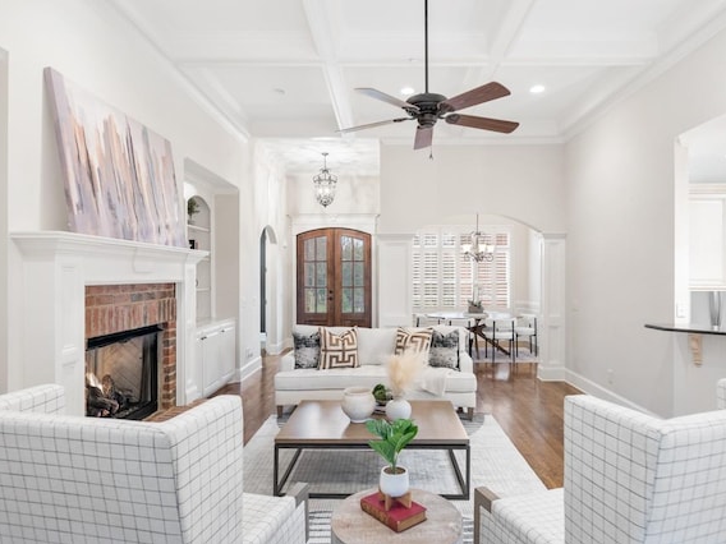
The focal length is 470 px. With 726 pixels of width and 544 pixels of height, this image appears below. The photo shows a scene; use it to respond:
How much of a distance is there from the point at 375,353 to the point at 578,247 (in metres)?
2.91

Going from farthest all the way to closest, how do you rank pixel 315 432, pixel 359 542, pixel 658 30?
pixel 658 30
pixel 315 432
pixel 359 542

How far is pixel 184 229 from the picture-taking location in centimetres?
436

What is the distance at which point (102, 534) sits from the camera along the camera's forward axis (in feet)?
4.45

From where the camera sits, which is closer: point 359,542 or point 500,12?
point 359,542

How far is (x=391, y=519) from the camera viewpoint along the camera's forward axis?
177 cm

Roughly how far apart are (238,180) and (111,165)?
2.85m

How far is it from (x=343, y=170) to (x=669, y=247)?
5.76m

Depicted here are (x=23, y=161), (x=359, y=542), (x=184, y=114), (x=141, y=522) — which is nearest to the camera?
(x=141, y=522)

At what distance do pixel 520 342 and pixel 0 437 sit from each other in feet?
28.6

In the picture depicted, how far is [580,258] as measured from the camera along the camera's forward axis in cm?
567

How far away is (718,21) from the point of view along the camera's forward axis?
3181mm

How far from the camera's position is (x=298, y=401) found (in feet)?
14.7

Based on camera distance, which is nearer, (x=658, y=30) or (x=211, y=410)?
(x=211, y=410)

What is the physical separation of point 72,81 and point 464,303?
7.83 m

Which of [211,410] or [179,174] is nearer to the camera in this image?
[211,410]

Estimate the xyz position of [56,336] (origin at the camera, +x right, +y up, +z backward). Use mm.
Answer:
(-1605, -339, -2527)

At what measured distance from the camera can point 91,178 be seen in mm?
2937

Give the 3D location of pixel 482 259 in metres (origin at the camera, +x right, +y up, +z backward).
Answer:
(2.30, 0.23, -8.89)

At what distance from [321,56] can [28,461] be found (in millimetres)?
3532

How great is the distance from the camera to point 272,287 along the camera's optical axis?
26.9 ft

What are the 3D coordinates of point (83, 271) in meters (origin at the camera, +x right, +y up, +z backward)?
(-1.60, 0.00, -2.76)

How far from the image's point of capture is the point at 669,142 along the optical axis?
12.6ft
